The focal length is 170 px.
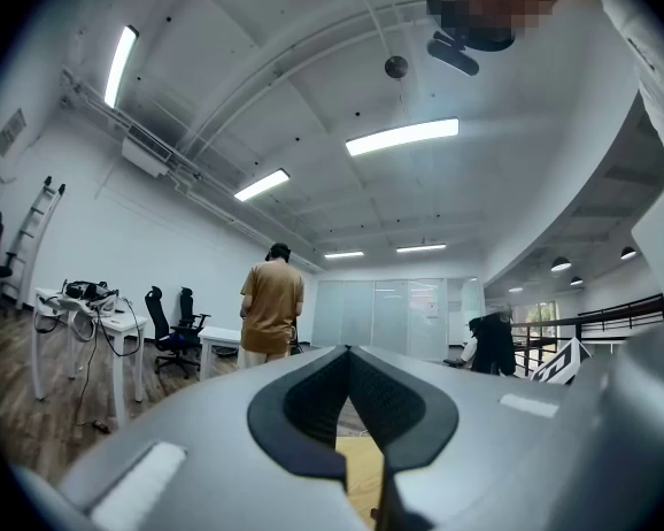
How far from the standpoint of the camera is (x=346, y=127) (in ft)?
5.919

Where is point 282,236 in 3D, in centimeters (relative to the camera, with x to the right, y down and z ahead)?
(-119.8, -70.1, 407.3)

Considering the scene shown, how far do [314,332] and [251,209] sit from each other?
3553 mm

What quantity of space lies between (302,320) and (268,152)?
400.2 cm

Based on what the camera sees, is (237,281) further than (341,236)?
No

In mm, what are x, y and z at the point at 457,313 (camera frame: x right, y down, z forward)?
(2724, 1046, 3160)

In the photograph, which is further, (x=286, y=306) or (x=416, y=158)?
(x=416, y=158)

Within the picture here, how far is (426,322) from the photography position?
336.3cm

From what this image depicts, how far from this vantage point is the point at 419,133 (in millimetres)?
1305

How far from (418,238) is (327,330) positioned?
3379 mm

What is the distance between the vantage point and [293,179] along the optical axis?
2720mm

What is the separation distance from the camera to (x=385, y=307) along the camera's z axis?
3.945 m

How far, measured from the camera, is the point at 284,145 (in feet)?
6.929

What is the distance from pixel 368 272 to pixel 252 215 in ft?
10.248

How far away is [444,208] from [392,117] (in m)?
2.066

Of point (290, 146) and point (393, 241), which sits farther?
point (393, 241)

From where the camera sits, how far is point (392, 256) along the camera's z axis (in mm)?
4366

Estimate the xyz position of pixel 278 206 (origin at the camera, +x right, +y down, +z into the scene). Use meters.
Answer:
(-1.097, -1.206, 3.395)

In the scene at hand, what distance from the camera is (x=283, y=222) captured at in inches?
154.82

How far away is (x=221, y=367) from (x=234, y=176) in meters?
3.015

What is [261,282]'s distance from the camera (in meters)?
1.104

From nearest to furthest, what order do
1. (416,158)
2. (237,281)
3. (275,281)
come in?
(275,281), (416,158), (237,281)

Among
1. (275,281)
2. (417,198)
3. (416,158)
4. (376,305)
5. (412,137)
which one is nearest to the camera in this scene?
(275,281)
